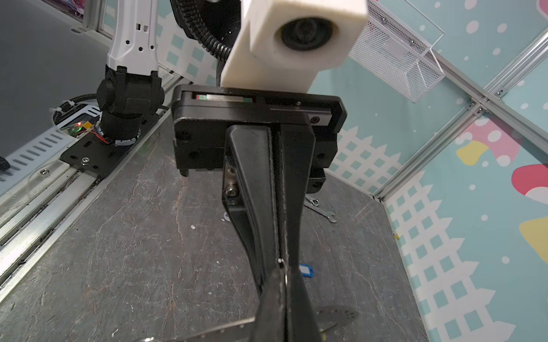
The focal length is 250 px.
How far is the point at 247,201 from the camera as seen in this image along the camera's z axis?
0.386 feet

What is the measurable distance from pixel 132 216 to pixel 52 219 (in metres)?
0.095

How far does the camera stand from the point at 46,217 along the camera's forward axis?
1.208 ft

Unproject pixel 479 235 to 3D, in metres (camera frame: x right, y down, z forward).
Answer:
(0.484, 0.140, 0.590)

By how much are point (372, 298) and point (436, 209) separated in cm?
32.8

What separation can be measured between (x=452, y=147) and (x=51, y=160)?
0.946m

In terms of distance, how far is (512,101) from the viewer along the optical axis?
62.0 centimetres

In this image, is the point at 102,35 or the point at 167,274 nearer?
the point at 167,274

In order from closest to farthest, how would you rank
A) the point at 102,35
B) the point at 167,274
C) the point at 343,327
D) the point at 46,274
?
1. the point at 46,274
2. the point at 167,274
3. the point at 343,327
4. the point at 102,35

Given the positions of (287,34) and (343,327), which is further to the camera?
(343,327)

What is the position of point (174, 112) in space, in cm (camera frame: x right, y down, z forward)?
(-4.9, -2.8, 12.7)

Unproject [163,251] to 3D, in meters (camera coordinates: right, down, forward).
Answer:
(-0.169, 0.115, 0.414)

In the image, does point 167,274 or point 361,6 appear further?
point 167,274

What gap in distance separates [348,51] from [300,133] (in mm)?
56

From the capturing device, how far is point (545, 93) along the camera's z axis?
55.6 cm

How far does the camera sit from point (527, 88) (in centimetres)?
59.7

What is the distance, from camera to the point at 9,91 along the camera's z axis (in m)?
0.445

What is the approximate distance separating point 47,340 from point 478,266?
75.1cm

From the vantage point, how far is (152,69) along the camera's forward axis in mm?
407

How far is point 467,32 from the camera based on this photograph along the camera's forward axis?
1.938ft

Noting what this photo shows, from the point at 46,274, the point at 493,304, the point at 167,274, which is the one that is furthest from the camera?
the point at 493,304

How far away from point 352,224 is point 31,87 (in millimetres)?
752

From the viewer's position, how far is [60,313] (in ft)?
1.040
